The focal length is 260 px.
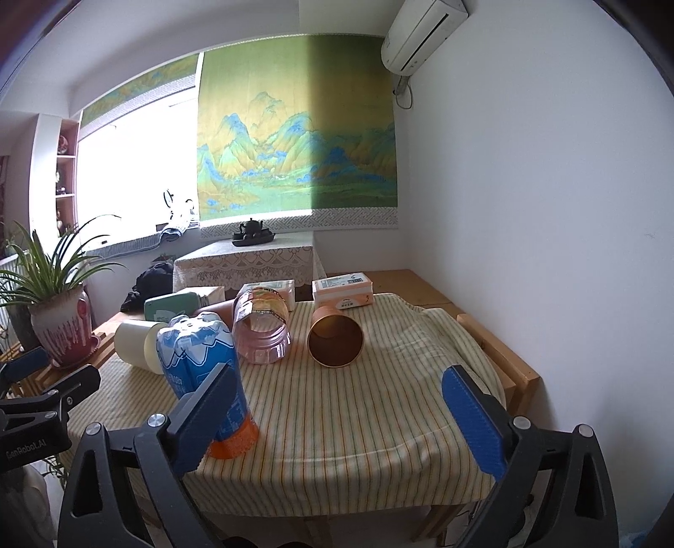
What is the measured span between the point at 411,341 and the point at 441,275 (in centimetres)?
115.2

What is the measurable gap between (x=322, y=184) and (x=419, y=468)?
1757 mm

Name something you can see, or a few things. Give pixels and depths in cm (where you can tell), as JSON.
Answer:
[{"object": "blue bottle-cut cup", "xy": [206, 371]}, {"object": "striped tablecloth", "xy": [359, 421], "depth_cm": 23.4}, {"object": "orange cup", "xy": [335, 342], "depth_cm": 34.6}]

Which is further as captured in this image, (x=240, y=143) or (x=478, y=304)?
(x=240, y=143)

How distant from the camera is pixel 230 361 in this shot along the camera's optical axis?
0.17m

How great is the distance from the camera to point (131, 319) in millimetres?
1160

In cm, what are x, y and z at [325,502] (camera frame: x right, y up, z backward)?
(-1.1, -18.9, -17.6)

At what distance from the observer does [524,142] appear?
596 millimetres

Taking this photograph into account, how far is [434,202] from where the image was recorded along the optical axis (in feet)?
4.51

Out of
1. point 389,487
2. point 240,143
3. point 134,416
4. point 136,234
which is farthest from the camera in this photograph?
point 136,234

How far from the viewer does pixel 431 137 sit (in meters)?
1.26

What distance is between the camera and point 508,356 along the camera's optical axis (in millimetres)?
340

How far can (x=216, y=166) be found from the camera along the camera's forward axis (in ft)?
5.10

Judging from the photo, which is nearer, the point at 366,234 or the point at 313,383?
the point at 313,383

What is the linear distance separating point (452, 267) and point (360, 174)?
0.91m

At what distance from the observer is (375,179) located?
169.4 cm

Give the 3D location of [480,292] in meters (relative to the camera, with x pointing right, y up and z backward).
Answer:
(0.631, -0.005, -1.024)

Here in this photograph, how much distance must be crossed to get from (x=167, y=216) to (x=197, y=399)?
2509 mm
